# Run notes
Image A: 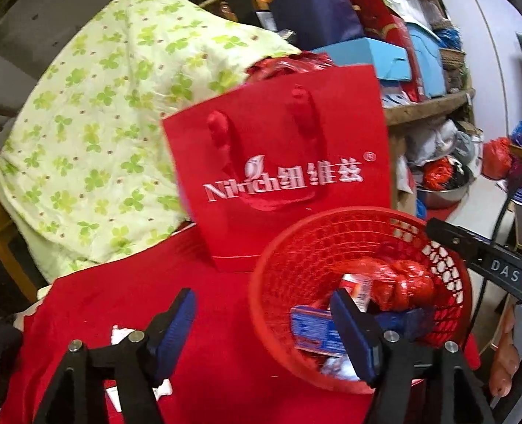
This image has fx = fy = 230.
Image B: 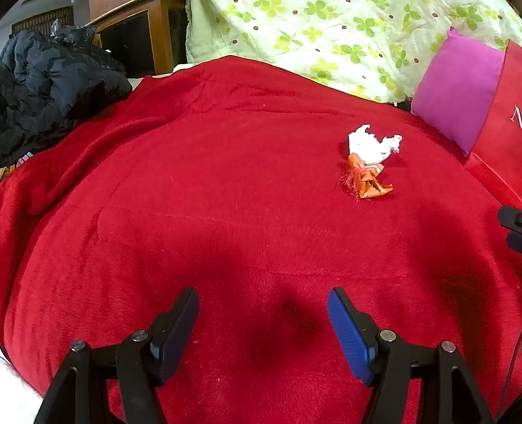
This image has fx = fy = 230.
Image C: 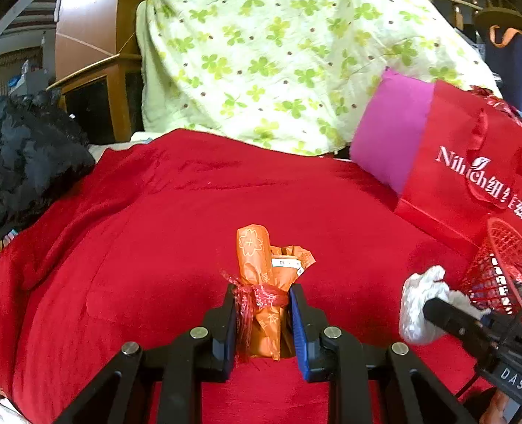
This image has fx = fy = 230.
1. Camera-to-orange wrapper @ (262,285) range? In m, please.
0.10
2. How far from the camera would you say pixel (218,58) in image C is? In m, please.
0.77
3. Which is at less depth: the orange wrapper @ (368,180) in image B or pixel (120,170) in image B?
orange wrapper @ (368,180) in image B
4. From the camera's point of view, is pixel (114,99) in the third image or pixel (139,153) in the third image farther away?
pixel (114,99) in the third image
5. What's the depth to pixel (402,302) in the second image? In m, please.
0.15
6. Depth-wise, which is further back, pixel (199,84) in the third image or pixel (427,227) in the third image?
pixel (199,84) in the third image
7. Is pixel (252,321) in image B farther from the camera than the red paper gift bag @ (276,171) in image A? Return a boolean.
false
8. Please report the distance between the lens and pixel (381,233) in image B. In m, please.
0.20
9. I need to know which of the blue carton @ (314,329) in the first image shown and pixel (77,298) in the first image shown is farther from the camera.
pixel (77,298) in the first image shown
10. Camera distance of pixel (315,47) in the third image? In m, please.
0.76
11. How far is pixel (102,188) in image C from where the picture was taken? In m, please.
0.47
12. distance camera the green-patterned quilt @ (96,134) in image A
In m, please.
0.76
